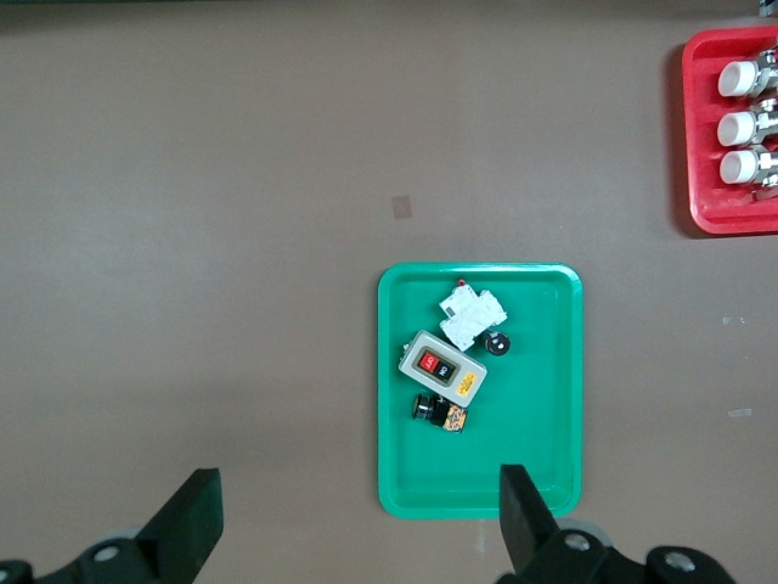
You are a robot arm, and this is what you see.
> Give your best guess for how wide the tray located at (439, 473) is. [mm]
~262 mm.
